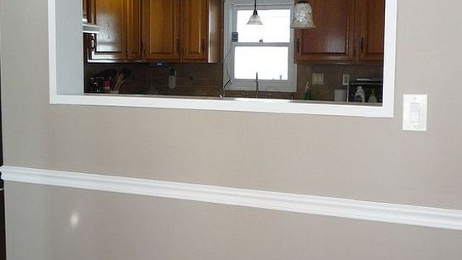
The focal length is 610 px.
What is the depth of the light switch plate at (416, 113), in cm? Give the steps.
Edges: (414, 94), (414, 131)
Real size ≈ 13.2 cm
Size in the image = 131 − 94 = 37 px
Distance = focal length × real size ÷ size in the image = 610 × 13.2 ÷ 37 = 217.6 cm
